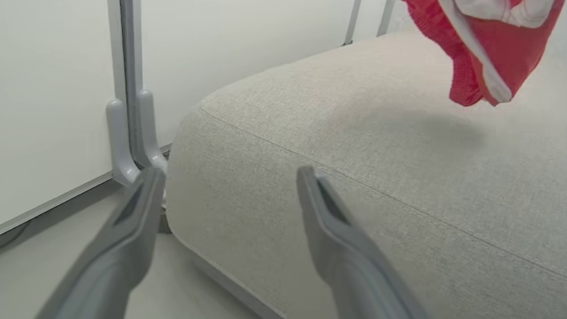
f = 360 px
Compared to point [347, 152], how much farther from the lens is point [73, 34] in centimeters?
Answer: 15.2
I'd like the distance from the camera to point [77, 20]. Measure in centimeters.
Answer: 55.1
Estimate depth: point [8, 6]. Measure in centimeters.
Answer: 45.1
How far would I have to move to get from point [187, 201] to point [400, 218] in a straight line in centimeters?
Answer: 29.7
